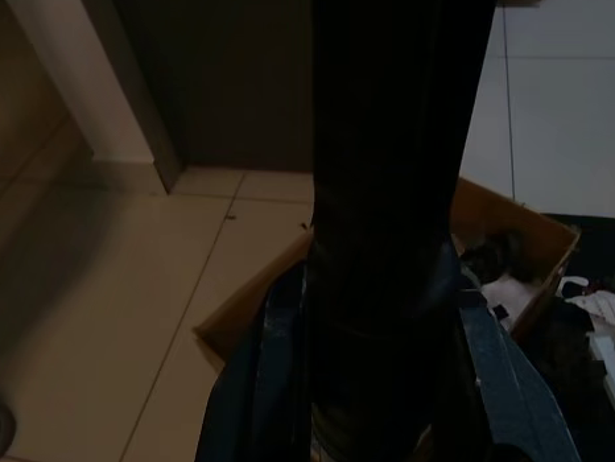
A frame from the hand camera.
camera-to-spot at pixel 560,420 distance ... 6.5 cm
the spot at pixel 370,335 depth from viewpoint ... 7.1 cm
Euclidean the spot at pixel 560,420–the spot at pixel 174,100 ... 87.8 cm
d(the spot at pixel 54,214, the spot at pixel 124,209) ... 12.9 cm
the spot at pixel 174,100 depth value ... 87.2 cm
